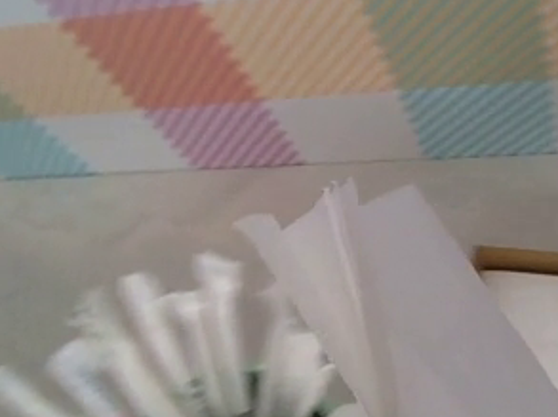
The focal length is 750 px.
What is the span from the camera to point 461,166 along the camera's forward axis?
48.8 centimetres

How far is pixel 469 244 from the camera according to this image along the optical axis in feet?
1.51

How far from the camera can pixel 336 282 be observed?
153mm

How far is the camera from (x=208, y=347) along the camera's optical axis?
287mm

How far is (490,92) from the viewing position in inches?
16.74

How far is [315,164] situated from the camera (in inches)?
21.03

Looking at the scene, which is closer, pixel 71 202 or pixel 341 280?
pixel 341 280

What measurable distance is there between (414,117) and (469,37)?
83mm

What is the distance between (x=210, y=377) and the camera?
0.30m

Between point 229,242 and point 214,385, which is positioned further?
point 229,242

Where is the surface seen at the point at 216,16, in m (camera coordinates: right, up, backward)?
(-0.033, 0.103, -0.410)

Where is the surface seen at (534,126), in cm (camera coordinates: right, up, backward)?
(15.7, 5.1, -44.6)

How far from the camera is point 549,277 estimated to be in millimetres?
388

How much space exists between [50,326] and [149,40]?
23.0 cm

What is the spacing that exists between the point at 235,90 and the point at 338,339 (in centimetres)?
33.9

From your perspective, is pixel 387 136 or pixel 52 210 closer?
pixel 387 136

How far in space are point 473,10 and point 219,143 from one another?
22.1cm
